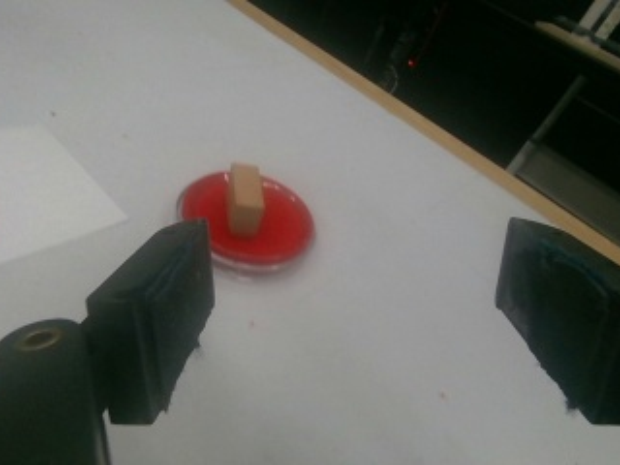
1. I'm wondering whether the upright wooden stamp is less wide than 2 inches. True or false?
True
